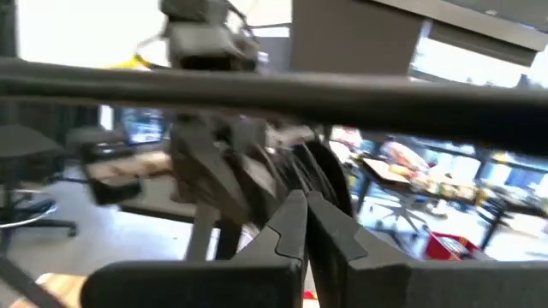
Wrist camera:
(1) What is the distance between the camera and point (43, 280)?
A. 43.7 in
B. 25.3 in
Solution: B
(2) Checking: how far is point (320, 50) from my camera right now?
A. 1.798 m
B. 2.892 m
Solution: B
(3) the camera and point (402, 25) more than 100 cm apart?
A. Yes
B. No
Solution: A
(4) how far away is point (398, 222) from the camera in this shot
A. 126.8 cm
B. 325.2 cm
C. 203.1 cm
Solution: B
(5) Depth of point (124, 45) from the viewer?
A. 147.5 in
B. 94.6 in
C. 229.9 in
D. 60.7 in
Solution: B
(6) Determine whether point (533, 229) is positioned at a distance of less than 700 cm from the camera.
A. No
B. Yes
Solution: B
